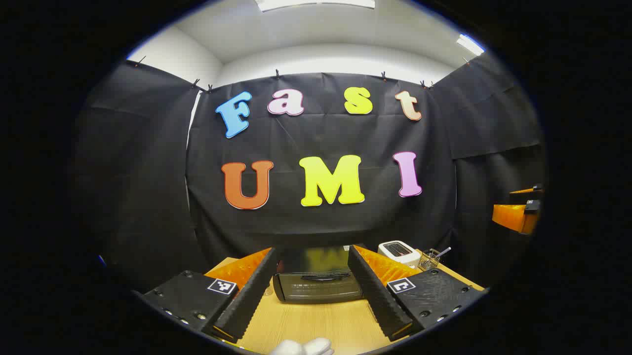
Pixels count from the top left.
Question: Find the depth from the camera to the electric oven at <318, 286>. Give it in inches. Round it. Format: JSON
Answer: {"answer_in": 14}

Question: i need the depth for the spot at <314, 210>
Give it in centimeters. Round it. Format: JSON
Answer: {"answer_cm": 78}

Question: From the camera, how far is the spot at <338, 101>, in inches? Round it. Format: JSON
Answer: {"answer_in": 33}

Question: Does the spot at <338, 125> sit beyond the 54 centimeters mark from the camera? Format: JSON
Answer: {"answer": true}

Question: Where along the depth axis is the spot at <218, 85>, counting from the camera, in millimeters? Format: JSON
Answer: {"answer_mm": 848}

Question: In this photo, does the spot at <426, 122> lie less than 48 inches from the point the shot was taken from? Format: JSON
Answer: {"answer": true}

